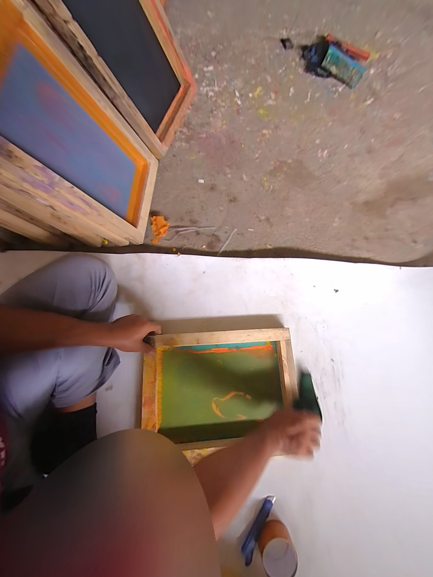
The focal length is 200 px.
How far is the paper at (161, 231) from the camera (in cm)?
66.6
